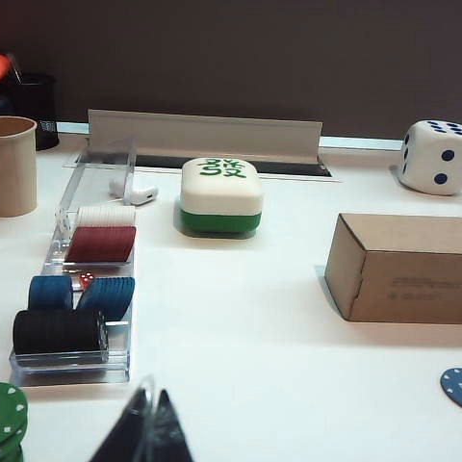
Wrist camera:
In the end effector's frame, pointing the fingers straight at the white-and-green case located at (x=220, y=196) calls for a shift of 0.03 meters right and 0.10 meters down.
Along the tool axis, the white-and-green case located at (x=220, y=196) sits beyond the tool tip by 0.33 meters.
